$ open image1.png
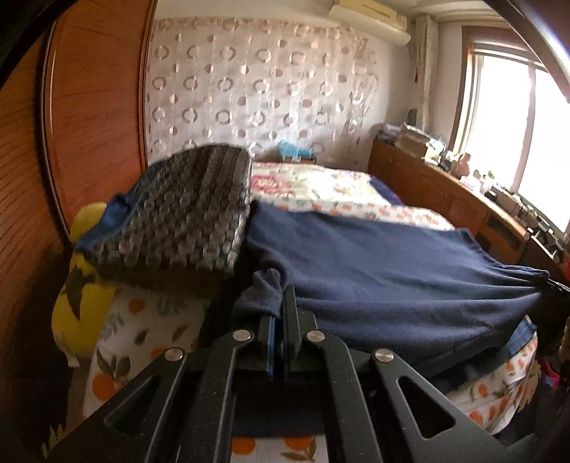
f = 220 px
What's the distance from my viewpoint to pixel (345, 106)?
180 cm

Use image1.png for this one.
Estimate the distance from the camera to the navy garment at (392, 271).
28 cm

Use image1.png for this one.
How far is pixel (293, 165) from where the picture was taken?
146 cm

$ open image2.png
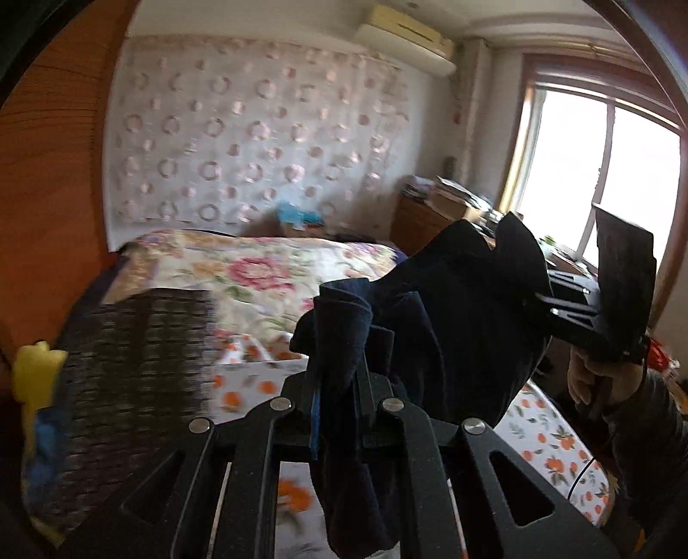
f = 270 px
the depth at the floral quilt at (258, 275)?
101 cm

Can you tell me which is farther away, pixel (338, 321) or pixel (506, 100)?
Pixel (506, 100)

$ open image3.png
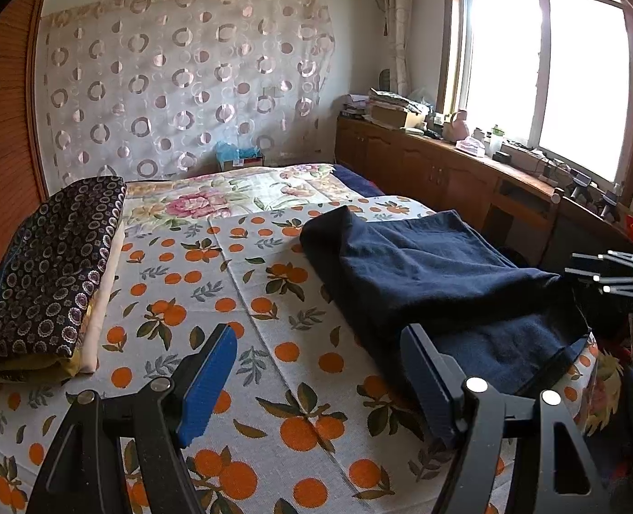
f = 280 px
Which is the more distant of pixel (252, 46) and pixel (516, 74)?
Pixel (252, 46)

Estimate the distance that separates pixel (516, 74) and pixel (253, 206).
186 cm

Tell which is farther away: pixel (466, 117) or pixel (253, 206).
Pixel (466, 117)

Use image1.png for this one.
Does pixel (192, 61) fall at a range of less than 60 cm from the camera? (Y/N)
N

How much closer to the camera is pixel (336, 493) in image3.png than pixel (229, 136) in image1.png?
171 cm

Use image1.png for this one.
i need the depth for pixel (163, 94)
146 cm

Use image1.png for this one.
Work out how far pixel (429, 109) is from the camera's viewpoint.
156 cm

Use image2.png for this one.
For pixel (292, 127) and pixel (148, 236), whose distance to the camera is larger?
Pixel (292, 127)

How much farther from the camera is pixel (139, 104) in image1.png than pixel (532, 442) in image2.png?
54 cm

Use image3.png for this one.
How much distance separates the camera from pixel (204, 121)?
173 cm

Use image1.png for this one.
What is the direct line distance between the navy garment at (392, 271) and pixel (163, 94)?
217 cm

